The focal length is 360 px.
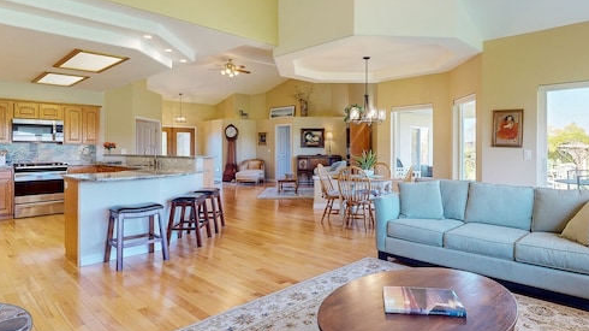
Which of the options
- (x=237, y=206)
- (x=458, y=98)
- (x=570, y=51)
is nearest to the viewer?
(x=570, y=51)

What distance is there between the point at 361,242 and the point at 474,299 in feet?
9.09

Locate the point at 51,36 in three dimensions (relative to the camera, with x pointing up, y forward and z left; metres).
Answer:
(1.43, 4.12, 2.68)

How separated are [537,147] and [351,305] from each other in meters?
4.16

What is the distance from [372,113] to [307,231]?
251 cm

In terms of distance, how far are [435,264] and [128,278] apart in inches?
118

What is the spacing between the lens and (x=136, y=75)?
21.1ft

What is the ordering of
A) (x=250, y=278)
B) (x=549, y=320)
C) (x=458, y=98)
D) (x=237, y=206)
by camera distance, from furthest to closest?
(x=237, y=206) → (x=458, y=98) → (x=250, y=278) → (x=549, y=320)

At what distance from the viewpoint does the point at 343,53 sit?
6.17m

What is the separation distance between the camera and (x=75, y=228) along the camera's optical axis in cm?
421

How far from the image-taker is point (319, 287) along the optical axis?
3277 millimetres

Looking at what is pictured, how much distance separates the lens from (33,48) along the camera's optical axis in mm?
4633

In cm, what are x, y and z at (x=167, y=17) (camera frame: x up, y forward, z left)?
(176, 429, 149)

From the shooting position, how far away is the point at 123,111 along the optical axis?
853 cm

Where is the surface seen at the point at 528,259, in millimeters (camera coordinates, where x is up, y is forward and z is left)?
(-771, 2833, -1930)

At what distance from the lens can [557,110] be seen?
450 cm

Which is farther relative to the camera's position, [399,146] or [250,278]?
[399,146]

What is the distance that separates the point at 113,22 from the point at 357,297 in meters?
3.98

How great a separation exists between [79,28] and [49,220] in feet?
12.8

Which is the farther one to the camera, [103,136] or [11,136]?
[103,136]

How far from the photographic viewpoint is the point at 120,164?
781cm

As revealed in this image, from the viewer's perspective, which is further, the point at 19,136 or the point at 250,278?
the point at 19,136

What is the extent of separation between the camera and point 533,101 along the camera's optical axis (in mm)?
4600
